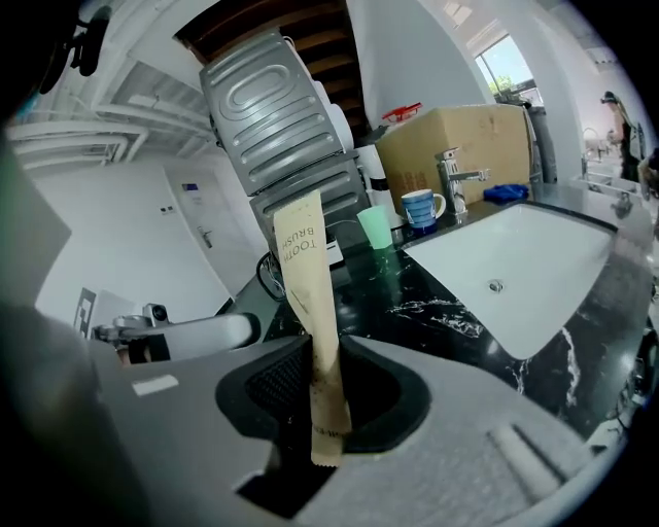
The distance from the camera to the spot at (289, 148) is 21.5 inches.
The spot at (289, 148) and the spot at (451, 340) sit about 29.0 inches from each other.
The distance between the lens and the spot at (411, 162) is 19.8 inches.
